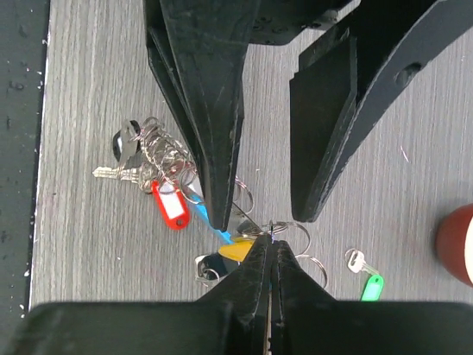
Interpolating halfway from the red-tagged key @ [169, 197] toward the green-tagged key @ [375, 285], is the new point to the left or right of where you started?
Answer:
right
If you trim the photo inward from its left edge, which gets cut off first, the red-tagged key @ [169, 197] or the green-tagged key @ [375, 285]?
Answer:
the red-tagged key
